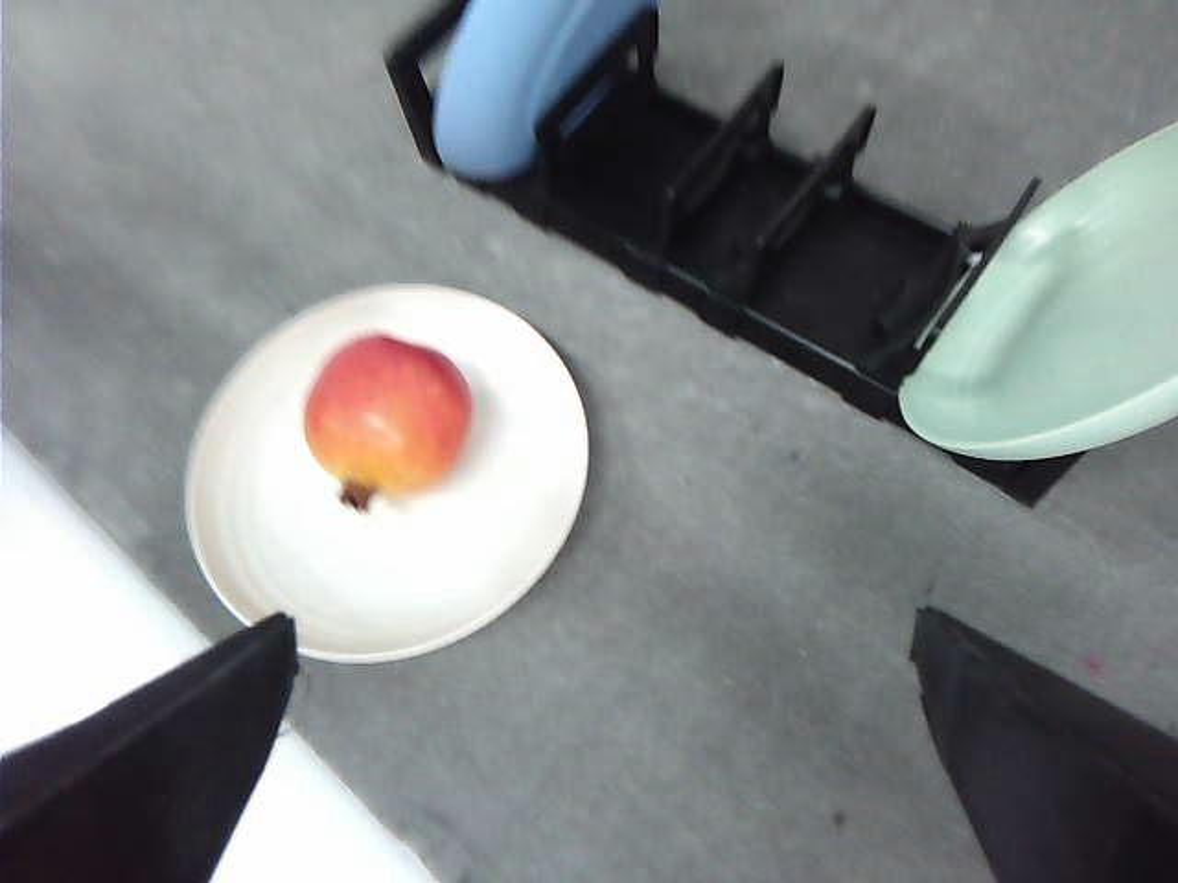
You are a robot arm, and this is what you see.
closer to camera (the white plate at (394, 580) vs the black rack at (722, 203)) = the white plate
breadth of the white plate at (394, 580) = 20 centimetres
